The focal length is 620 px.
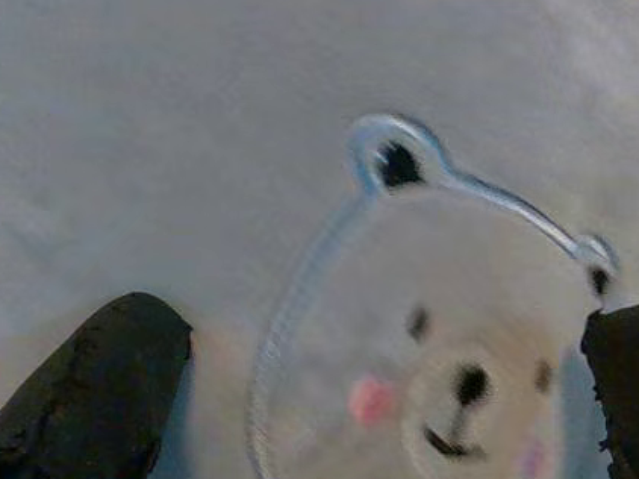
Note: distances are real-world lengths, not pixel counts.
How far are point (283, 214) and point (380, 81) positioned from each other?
35mm

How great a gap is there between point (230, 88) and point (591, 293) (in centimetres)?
7.9

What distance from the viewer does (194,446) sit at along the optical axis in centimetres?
9.8

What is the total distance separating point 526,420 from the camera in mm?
109

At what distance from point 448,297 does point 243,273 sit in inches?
1.44

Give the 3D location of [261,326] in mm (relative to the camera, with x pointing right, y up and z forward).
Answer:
(-10, -15, 106)

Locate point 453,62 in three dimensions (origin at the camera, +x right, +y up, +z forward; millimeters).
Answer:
(28, 37, 133)

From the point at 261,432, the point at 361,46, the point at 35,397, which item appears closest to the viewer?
the point at 35,397

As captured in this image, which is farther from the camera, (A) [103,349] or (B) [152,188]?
(B) [152,188]

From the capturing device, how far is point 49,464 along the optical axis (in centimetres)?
6.0

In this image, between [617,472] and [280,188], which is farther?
[280,188]

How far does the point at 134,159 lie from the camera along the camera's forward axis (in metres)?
0.111

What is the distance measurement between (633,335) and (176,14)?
96mm

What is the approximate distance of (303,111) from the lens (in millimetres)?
119

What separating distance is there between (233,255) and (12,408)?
0.157ft

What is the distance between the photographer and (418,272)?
10.9 cm

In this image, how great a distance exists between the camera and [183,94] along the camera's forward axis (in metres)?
0.115

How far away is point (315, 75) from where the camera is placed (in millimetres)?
122

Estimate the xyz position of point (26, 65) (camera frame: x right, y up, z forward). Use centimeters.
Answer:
(-5.0, 3.0, 11.0)

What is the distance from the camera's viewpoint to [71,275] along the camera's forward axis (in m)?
0.104

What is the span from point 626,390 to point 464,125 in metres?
0.062

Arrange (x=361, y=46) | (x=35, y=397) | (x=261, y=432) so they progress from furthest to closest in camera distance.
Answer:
(x=361, y=46) > (x=261, y=432) > (x=35, y=397)
